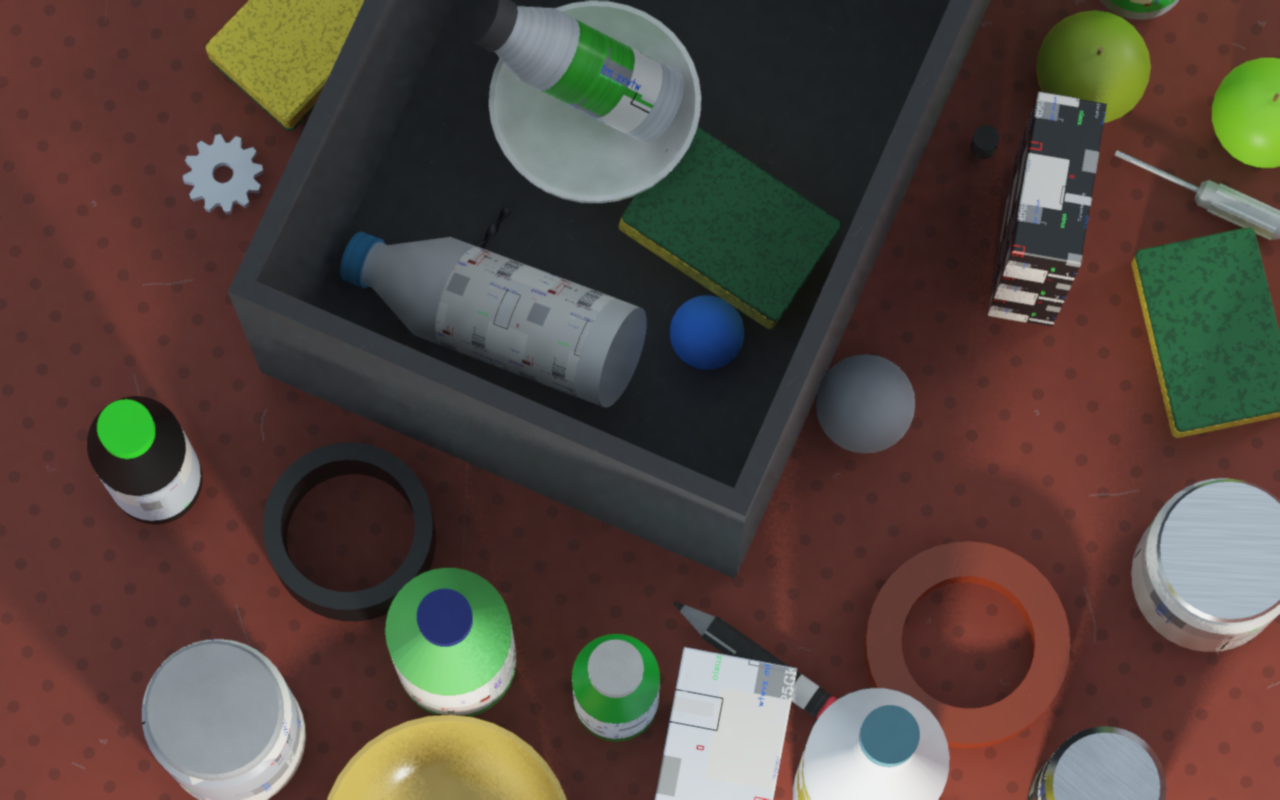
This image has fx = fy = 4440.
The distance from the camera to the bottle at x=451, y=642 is 2.37 metres.
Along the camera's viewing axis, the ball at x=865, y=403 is 2.51 metres out.
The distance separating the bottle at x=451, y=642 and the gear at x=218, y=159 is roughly 0.38 metres.
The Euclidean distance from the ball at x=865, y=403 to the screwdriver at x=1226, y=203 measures 0.25 metres.
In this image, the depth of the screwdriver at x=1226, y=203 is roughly 2.58 metres.
